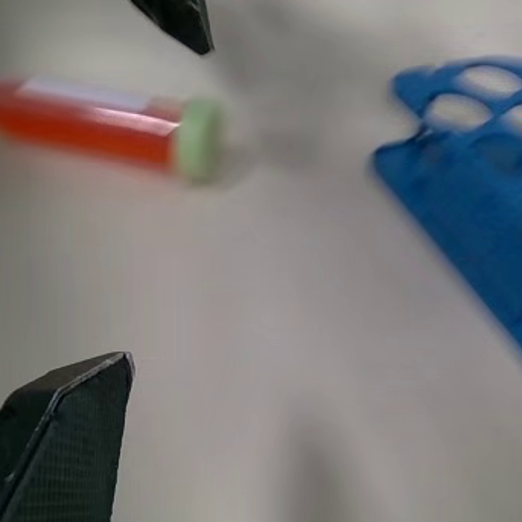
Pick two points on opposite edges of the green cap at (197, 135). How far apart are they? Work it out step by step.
Actual span ≈ 3.4 cm
Endpoints: (194, 181), (201, 100)
Apparent span = √((201 − 194)² + (181 − 100)²) = 81 px
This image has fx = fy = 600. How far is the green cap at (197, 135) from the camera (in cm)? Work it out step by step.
Distance = focal length × actual span / apparent span = 600 × 3.4 / 81 = 25.2 cm
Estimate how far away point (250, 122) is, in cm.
30.0
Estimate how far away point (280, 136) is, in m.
0.297
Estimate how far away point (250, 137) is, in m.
0.293
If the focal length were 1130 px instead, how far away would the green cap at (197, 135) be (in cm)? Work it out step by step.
Distance = focal length × actual span / apparent span = 1130 × 3.4 / 81 = 47.4 cm
